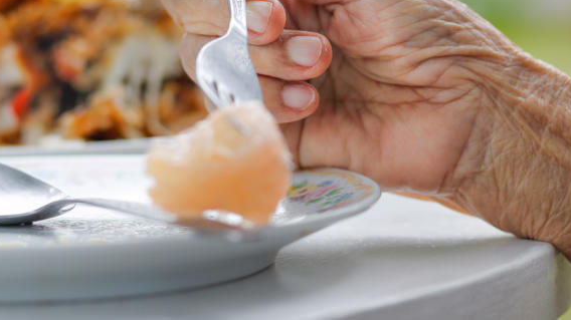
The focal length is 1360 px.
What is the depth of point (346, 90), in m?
0.624
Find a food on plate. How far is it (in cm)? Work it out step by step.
Position in the image: (223, 166)
Endpoints: (154, 179), (290, 153)
Size in the image = √((290 - 154)² + (179 - 153)²) = 138 px
Physical size ≈ 4.4 cm
Distance = focal length · physical size / size in the image = 1360 · 4.4 / 138 = 43.4 cm
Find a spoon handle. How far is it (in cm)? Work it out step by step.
Position in the image: (163, 214)
Endpoints: (52, 204), (251, 230)
Size in the image = √((251 - 52)² + (230 - 204)²) = 201 px
Physical size ≈ 6.4 cm
Distance = focal length · physical size / size in the image = 1360 · 6.4 / 201 = 43.3 cm
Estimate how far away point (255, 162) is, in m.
0.436
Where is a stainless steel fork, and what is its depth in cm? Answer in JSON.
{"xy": [230, 46], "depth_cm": 51.4}
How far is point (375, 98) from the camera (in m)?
0.614
